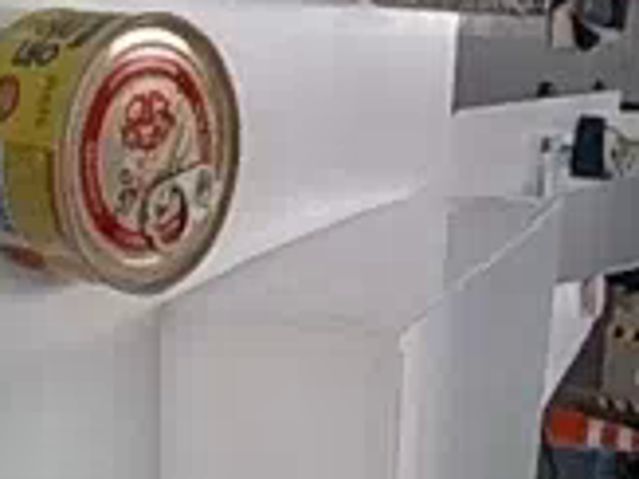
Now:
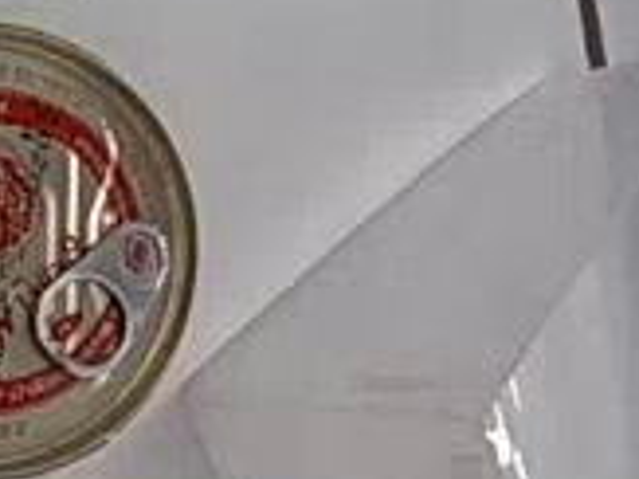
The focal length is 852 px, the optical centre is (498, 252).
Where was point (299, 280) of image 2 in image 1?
[241, 265]
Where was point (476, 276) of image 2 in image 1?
[382, 280]
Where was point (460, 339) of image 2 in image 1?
[377, 305]
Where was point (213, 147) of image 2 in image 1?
hidden
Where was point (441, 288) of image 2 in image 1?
[357, 282]
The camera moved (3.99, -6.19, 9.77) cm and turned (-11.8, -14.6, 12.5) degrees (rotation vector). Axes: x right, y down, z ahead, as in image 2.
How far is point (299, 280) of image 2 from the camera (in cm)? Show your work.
Same point in image 1: (241, 265)
Lens distortion: small
Without the rotation = (241, 265) rotated by (11.8, 14.6, -12.5) degrees = (452, 122)
Shift in y = 122 - 280 = -158 px
Pixels from centre = 122 - 252 = -130 px
Depth = (focal length * move down - pixels from centre * move ahead) / shift = (852 * (-6.19) - (-130) * 9.77) / (-158) = (-5273.88 - (-1270.1)) / (-158) = -4003.78 / (-158) = 25.3 cm
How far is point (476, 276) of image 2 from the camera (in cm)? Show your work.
Same point in image 1: (382, 280)
Lens distortion: small
Without the rotation = (382, 280) rotated by (11.8, 14.6, -12.5) degrees = (589, 105)
Shift in y = 105 - 276 = -171 px
Pixels from centre = 105 - 252 = -147 px
Depth = (focal length * move down - pixels from centre * move ahead) / shift = (852 * (-6.19) - (-147) * 9.77) / (-171) = (-5273.88 - (-1436.19)) / (-171) = -3837.69 / (-171) = 22.4 cm
